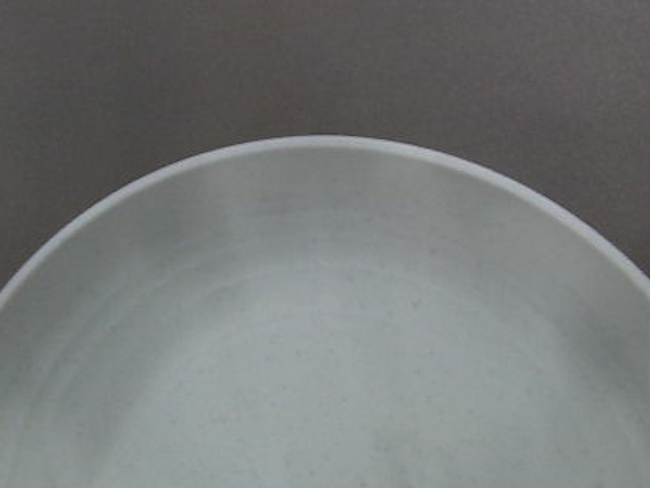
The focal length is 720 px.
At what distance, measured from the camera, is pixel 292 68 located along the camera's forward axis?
21.0cm

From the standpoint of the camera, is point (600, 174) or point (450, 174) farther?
point (600, 174)

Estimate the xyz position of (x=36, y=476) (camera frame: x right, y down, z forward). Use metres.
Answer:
(-0.077, 0.062, 0.190)

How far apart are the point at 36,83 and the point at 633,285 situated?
0.587 feet

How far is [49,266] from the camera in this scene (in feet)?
0.604

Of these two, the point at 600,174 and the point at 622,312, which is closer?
the point at 622,312

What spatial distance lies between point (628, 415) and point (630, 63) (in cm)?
9.2

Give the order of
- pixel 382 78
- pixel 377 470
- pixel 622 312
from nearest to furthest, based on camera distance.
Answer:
1. pixel 622 312
2. pixel 377 470
3. pixel 382 78

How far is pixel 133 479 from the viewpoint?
0.192m

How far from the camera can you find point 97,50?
0.223 meters

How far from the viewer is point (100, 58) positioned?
0.729 ft

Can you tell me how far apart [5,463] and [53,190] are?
80 mm

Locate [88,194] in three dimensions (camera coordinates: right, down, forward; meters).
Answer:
(-0.070, -0.014, 0.215)

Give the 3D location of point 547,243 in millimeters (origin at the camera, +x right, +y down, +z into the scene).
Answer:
(51, 0, 165)

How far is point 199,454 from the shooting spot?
0.624 ft

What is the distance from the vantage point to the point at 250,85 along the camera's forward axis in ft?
0.694

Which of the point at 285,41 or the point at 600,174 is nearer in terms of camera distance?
the point at 600,174

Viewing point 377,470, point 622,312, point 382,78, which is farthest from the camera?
point 382,78

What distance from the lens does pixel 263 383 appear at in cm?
19.1

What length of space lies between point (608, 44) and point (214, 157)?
4.25 inches

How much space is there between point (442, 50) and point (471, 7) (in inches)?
0.57

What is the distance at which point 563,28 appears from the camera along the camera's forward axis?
19.8 cm

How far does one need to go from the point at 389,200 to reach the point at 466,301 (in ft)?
0.106
